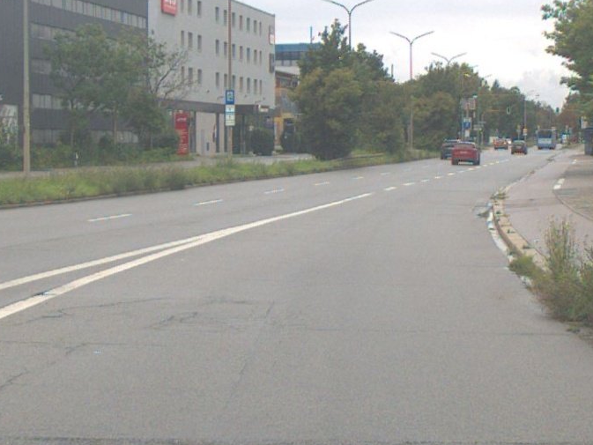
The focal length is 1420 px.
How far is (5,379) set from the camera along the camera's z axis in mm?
10003

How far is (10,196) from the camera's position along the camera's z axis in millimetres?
36194

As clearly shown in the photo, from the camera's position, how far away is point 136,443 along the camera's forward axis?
7.82 m

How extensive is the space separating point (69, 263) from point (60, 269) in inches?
32.3

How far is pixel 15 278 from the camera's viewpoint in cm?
1761

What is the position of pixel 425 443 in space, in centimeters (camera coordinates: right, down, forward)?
(71, 116, 787)

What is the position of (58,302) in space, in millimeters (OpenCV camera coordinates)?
(-2503, 800, 15012)

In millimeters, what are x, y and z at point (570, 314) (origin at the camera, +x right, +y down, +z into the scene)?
(2822, 896, 14673)

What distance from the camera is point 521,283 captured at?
17979 millimetres

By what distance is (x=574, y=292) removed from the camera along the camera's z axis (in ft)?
48.7

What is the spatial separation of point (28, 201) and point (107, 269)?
1866 cm

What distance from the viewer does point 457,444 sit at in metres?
7.87

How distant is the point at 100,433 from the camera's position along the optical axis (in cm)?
826

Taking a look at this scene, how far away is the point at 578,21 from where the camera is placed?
68541mm
